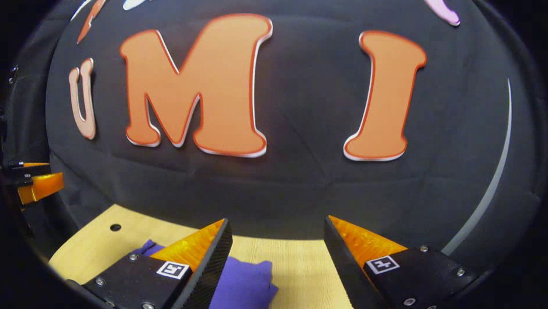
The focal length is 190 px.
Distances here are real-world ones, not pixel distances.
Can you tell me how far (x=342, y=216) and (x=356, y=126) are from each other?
0.29 metres

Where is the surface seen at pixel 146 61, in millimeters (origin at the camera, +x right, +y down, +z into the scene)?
(-257, -206, 266)

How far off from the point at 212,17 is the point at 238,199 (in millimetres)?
452

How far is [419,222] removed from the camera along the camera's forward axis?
464mm

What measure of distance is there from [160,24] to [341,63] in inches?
14.56

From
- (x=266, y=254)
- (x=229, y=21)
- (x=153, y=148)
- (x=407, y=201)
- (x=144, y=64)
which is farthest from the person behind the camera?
(x=266, y=254)

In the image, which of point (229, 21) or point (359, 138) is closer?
point (229, 21)

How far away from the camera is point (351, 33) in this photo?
0.24 m

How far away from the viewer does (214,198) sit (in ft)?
1.46

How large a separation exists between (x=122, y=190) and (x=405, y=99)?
863mm

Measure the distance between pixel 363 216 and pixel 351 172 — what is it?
0.655 feet

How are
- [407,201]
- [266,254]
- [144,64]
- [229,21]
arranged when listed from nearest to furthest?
[229,21]
[144,64]
[407,201]
[266,254]

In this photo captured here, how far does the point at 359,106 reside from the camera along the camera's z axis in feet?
1.00

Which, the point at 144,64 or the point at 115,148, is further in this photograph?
the point at 115,148

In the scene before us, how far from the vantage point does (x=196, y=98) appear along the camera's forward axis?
30.3 cm

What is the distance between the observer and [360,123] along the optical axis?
320 mm

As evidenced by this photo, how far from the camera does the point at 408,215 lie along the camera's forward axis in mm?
455

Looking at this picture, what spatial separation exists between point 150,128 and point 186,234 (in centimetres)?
42.6

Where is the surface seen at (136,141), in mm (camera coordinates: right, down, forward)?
(-331, -31, 361)

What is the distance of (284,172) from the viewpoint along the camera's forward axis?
1.265ft

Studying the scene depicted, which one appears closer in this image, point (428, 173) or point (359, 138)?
point (359, 138)

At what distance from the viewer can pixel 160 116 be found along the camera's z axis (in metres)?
0.32

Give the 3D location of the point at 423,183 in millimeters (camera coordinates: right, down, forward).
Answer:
(412, 98, 388)
